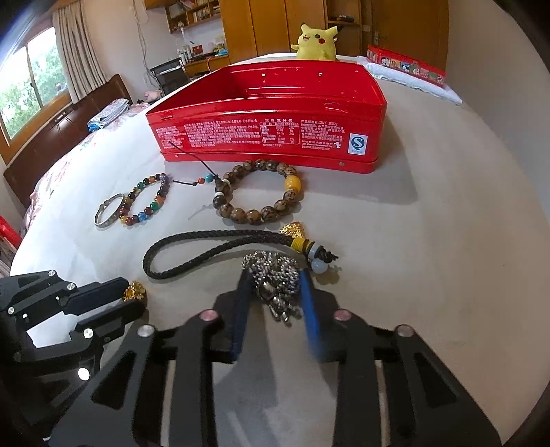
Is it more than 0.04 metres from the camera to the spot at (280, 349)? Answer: Yes
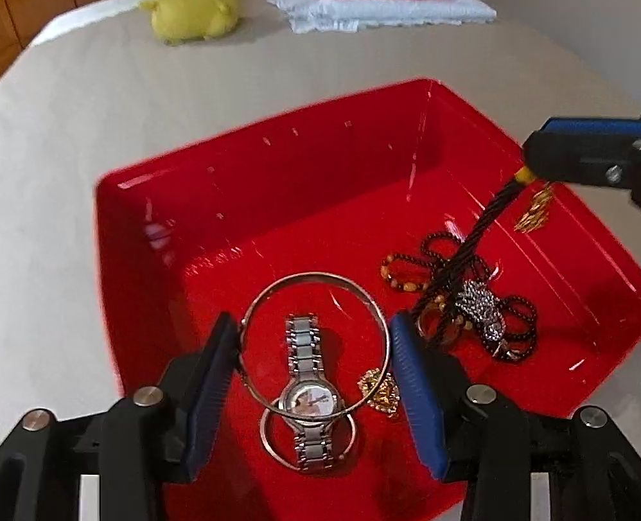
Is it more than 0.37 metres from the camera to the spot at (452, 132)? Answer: No
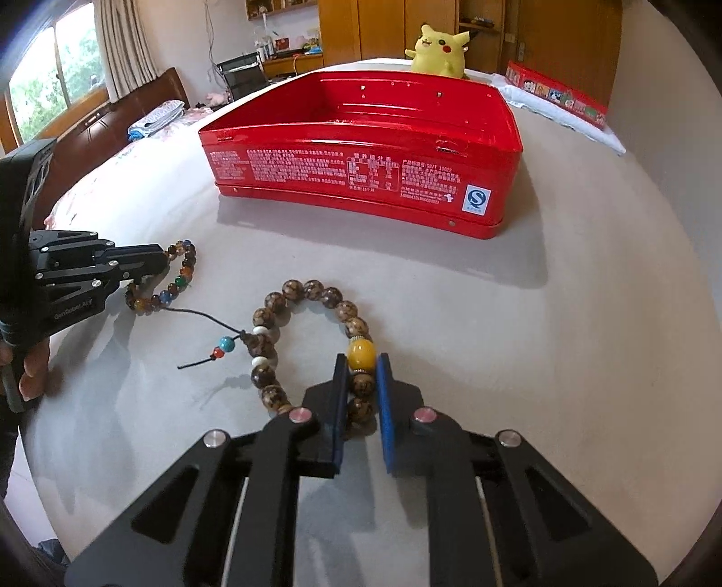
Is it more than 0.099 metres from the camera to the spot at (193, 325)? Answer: Yes
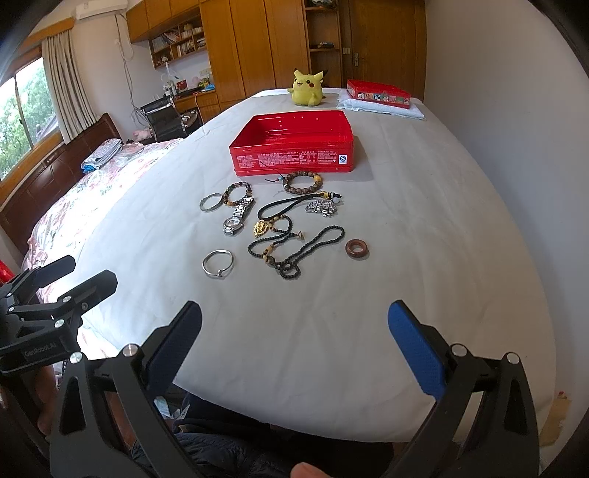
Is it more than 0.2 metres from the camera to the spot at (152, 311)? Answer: Yes
